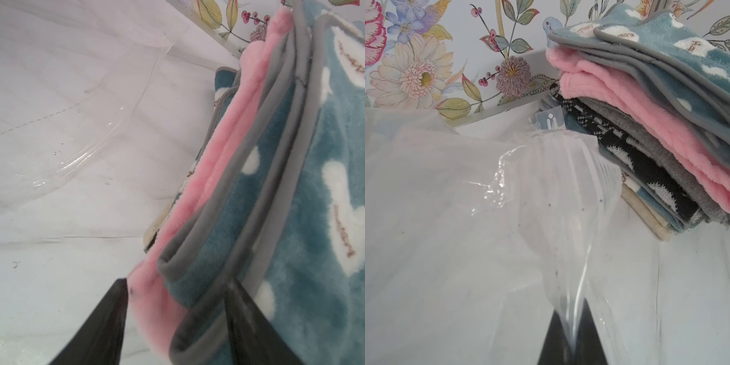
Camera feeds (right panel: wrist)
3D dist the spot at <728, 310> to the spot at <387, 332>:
39 cm
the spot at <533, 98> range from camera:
58 cm
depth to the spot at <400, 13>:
37 cm
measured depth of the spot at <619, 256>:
34 cm
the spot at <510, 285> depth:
31 cm
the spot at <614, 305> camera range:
30 cm
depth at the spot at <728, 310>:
31 cm
